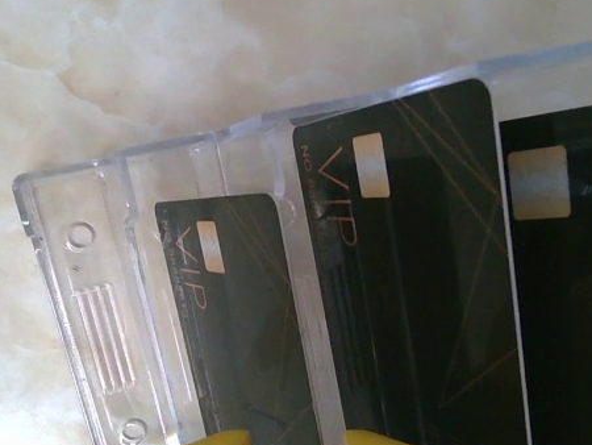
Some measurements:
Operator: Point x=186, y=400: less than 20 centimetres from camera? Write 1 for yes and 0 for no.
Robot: 1
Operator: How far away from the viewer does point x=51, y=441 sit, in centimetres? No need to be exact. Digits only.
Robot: 15
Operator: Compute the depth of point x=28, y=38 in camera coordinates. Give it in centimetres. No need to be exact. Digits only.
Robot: 14
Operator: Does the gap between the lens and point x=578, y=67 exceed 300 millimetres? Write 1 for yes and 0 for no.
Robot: 0
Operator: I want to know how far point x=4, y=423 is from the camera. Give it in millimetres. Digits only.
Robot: 146
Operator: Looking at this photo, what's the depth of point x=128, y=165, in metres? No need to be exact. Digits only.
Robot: 0.15
